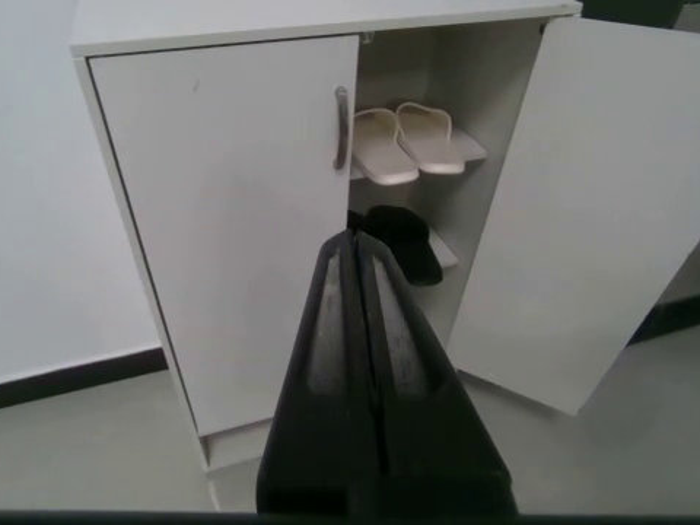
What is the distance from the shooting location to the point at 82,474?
0.885m

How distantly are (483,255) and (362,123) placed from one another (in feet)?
0.920

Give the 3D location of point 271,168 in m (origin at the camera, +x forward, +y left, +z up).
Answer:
(0.513, 0.085, 0.101)

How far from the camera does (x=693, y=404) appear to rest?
115.9 cm

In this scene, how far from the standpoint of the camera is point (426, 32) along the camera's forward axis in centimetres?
79.9

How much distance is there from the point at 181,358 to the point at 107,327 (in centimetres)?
39.7

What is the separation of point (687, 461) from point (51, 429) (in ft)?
4.399

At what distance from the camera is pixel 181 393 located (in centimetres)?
68.0

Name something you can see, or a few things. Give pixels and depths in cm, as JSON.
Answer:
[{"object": "closed door", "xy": [245, 218], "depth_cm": 54.1}]

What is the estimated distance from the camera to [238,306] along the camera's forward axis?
62.8cm

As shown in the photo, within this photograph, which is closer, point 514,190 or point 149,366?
point 514,190

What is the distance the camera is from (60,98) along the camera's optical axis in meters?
0.647

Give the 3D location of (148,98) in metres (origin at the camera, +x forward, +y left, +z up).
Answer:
(0.413, 0.179, 0.146)

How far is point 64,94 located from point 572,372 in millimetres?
906

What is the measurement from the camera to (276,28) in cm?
42.0

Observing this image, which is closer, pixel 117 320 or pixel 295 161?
pixel 295 161

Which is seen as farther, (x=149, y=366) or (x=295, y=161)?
(x=149, y=366)

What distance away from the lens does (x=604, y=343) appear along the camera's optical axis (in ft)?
2.543
